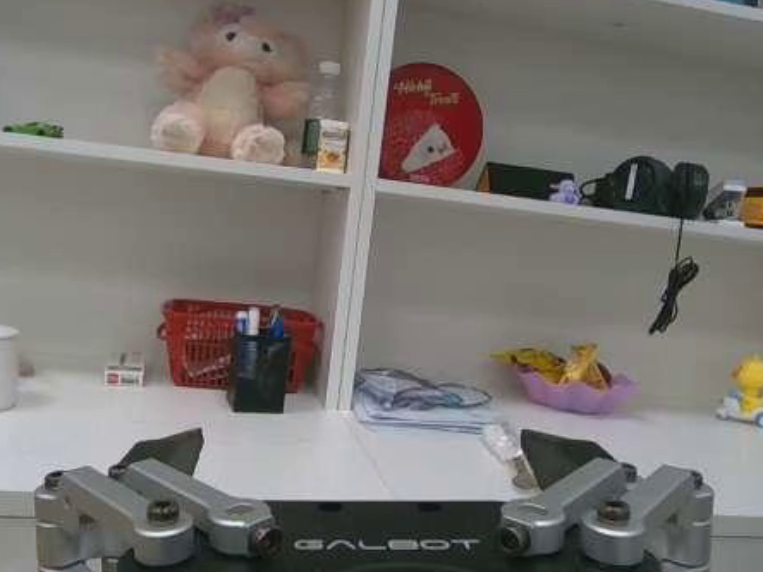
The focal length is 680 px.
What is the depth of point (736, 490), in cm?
85.1
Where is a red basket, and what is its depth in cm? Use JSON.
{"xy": [198, 327], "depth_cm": 101.3}
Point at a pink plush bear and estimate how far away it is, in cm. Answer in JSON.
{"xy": [238, 81], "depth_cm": 103.8}
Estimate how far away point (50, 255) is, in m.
1.130
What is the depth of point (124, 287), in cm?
115.7
